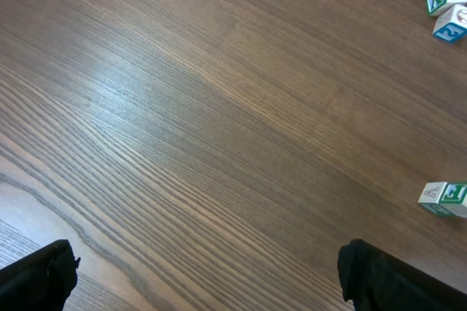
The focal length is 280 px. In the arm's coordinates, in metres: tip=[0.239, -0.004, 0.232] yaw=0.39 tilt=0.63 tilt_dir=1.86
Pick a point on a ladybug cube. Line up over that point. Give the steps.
Ladybug cube: at (451, 199)
Where the gripper would land: (195, 219)
Gap right in the image ≈ 0.287 m
Gap up in the image ≈ 0.025 m
Image right, in the arm's axes = (cos(yaw), sin(yaw)) = (cos(0.39), sin(0.39)) = (0.925, 0.380)
Image up, in the arm's axes = (-sin(yaw), cos(yaw)) = (-0.380, 0.925)
Move = gap right × image right + gap up × image up = 0.287 × (0.925, 0.380) + 0.025 × (-0.380, 0.925) = (0.256, 0.132) m
Goal = tip + move = (0.239, -0.004) + (0.256, 0.132) = (0.495, 0.128) m
Length of the move = √(0.256² + 0.132²) = 0.288 m
Lined up to begin with (within 0.02 m)? 0.288 ≥ 0.02, so no
